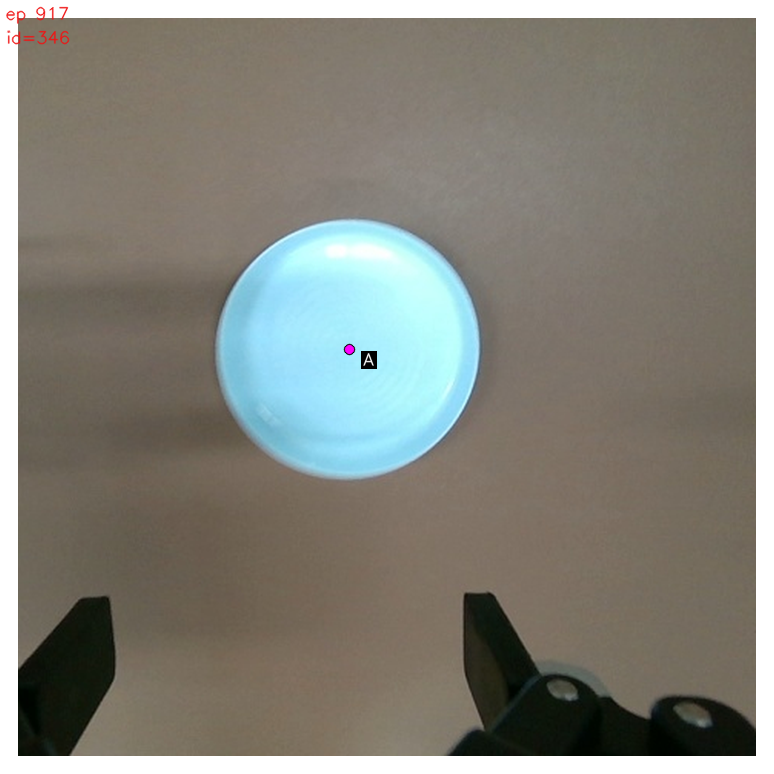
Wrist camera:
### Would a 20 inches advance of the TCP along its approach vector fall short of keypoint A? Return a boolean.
false

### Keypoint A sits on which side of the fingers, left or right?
right

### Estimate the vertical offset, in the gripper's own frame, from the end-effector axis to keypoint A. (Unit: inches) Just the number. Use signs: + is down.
-2.3

